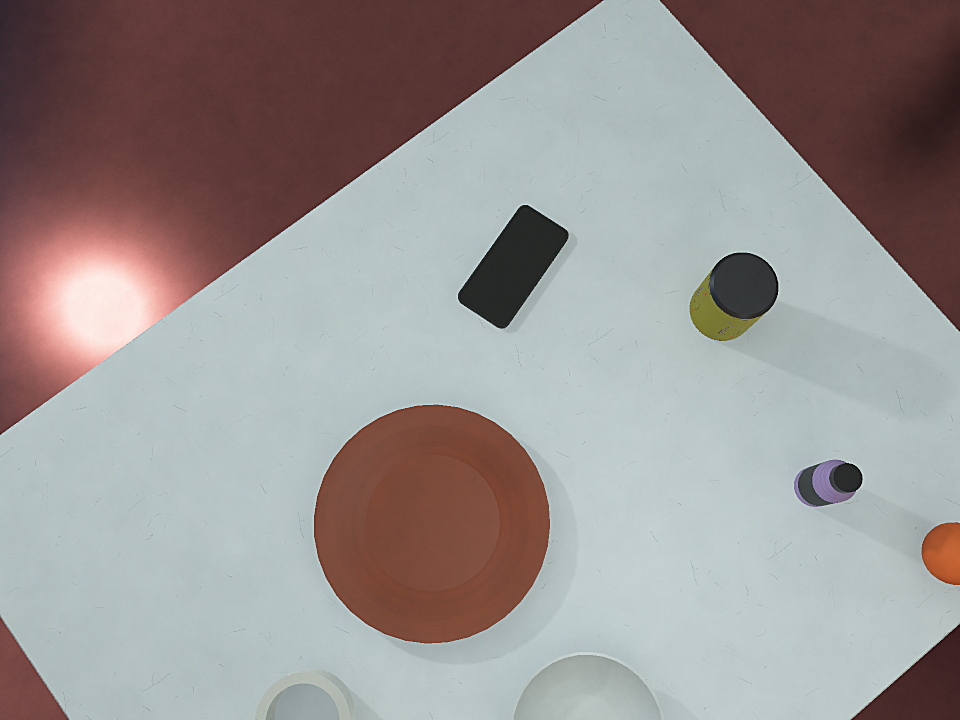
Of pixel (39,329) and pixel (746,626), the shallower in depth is pixel (746,626).
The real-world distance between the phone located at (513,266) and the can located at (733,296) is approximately 258 millimeters.
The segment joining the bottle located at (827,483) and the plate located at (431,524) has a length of 425 millimeters.
